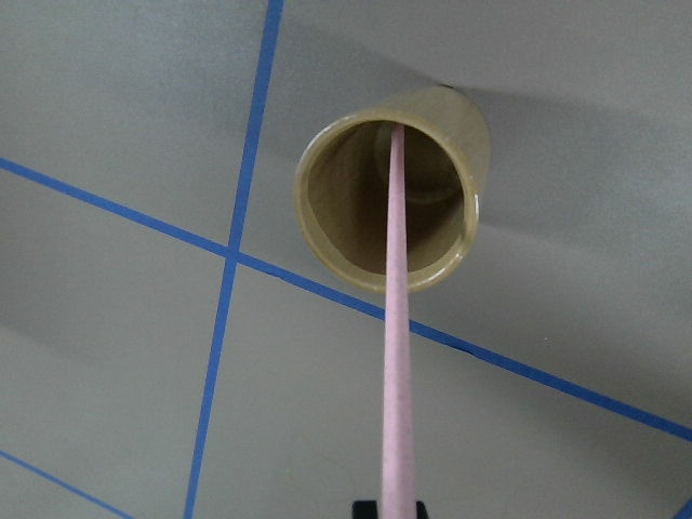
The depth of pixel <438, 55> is 0.302 m.
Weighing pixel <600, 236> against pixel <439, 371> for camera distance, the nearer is pixel <600, 236>.
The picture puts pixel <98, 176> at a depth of 0.408 m.
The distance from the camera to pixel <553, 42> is 0.282 m.
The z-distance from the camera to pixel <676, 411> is 0.346 m.
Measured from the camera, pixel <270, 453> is 0.481 m away.
